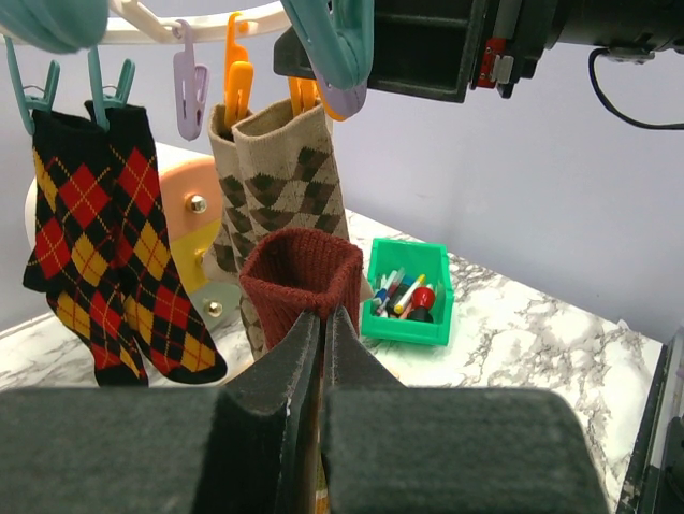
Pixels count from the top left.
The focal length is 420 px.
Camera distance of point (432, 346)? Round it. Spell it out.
Sixty centimetres
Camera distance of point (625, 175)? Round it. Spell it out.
Sixty-three centimetres
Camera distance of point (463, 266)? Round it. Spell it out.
Seventy-nine centimetres
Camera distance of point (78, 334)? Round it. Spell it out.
Forty-two centimetres
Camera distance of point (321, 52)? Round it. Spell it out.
Fifteen centimetres
